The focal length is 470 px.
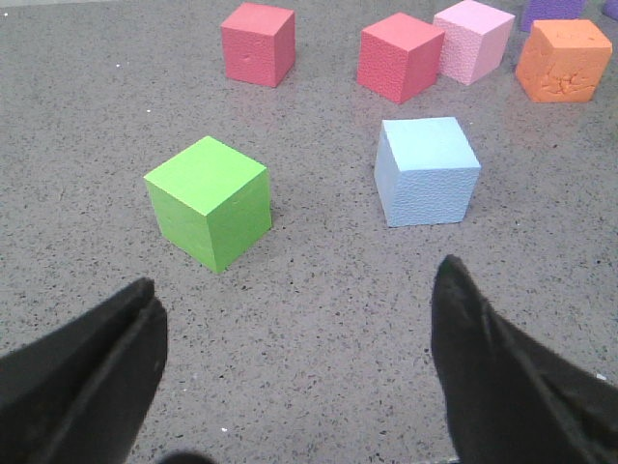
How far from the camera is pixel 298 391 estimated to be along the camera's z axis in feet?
0.925

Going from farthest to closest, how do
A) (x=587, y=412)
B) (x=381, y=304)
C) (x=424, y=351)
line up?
(x=381, y=304) → (x=424, y=351) → (x=587, y=412)

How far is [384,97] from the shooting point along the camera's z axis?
19.72 inches

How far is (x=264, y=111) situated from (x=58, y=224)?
0.217 m

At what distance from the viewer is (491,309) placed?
9.2cm

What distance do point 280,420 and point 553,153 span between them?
339 millimetres

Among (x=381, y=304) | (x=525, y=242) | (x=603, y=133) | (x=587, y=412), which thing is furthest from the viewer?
(x=603, y=133)

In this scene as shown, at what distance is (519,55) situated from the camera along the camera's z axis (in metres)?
0.564

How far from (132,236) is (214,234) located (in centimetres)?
8.9

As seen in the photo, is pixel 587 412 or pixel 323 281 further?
pixel 323 281

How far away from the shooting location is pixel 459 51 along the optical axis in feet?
1.654

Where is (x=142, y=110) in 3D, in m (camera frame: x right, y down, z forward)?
(-0.170, -0.101, 0.483)

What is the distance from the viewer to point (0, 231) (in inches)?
14.52

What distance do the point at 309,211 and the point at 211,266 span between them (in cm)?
9.3

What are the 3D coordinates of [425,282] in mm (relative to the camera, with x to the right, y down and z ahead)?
(82, 51, 338)

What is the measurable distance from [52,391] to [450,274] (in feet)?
0.259

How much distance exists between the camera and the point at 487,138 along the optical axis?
17.86 inches

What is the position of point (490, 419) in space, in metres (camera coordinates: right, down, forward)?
(0.033, 0.038, 0.087)

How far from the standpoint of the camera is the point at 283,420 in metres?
0.271

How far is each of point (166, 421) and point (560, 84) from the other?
18.35 inches

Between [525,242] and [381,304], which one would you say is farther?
[525,242]

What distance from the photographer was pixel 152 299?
0.330ft

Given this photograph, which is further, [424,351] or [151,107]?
[151,107]
